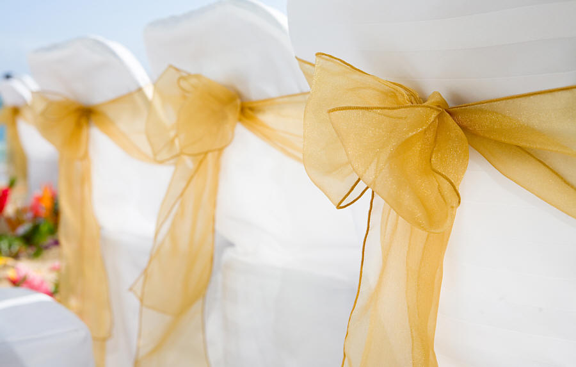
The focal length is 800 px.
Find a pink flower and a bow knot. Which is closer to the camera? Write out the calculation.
Pink flower: pixel (28, 280), depth: about 192.0 cm
Bow knot: pixel (384, 144), depth: about 94.5 cm
Depths: 94.5 < 192.0
Answer: bow knot
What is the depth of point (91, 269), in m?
1.792
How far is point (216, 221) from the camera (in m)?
1.464
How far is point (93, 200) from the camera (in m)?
1.792
